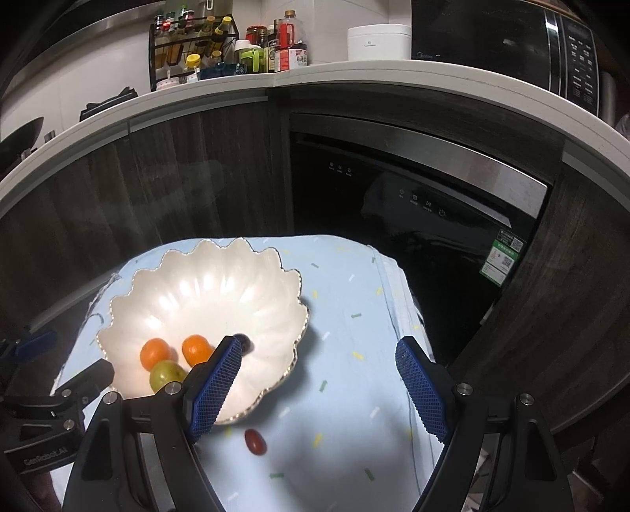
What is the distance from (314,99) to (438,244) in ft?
1.327

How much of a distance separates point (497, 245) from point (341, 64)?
0.395 metres

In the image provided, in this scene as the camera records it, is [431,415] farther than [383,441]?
No

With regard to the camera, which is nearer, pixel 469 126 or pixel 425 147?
pixel 469 126

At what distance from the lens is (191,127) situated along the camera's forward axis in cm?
43.9

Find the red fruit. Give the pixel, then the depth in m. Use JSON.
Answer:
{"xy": [254, 441], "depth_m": 0.191}

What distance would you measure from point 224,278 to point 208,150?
0.370m

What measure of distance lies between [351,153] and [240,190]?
33.8cm

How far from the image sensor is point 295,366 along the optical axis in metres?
0.271

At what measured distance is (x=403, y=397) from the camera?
0.761 ft

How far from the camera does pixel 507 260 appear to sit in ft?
0.899

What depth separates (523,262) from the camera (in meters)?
0.251

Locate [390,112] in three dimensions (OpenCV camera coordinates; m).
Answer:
(0.121, -0.265, 0.326)

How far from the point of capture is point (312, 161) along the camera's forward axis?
554mm

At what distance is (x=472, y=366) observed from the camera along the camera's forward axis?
397 millimetres

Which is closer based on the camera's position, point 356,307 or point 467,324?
point 356,307

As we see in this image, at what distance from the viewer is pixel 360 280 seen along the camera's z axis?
1.220 feet

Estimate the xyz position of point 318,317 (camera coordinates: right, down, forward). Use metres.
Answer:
(0.001, 0.063, 0.328)
